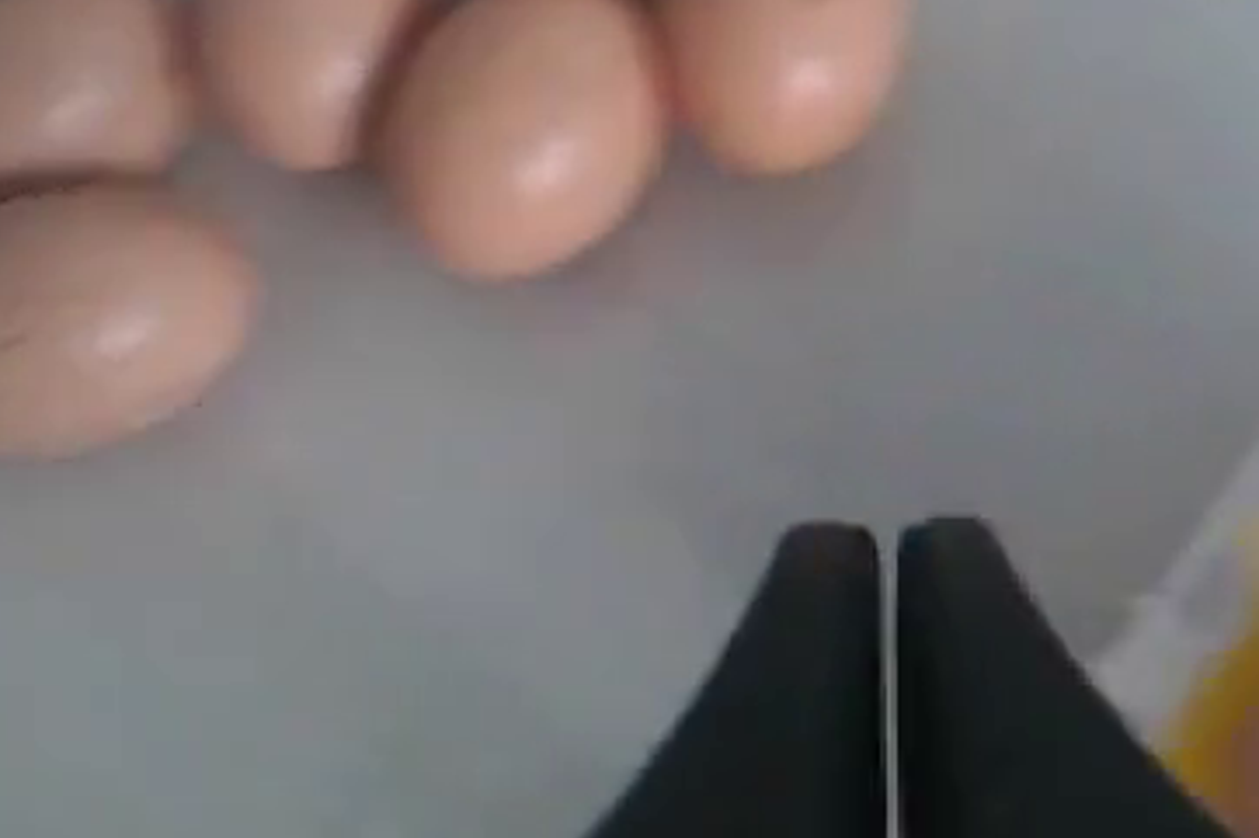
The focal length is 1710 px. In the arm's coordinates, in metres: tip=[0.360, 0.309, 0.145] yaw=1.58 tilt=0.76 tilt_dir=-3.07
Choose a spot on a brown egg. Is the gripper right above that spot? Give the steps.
Brown egg: at (60, 325)
Spot straight below the gripper: (905, 787)
Error right in the image ≈ -0.131 m
Error up in the image ≈ 0.065 m
Image right, in the arm's axes = (cos(yaw), sin(yaw)) = (cos(1.58), sin(1.58)) = (-0.009, 1.000)
Image up, in the arm's axes = (-sin(yaw), cos(yaw)) = (-1.000, -0.009)
Move = error right × image right + error up × image up = -0.131 × (-0.009, 1.000) + 0.065 × (-1.000, -0.009) = (-0.064, -0.132) m
Target = tip + move = (0.360, 0.309) + (-0.064, -0.132) = (0.296, 0.177) m
Length of the move = √((-0.064)² + (-0.132)²) = 0.147 m
Lined up (within 0.02 m)? 0.147 ≥ 0.02, so no
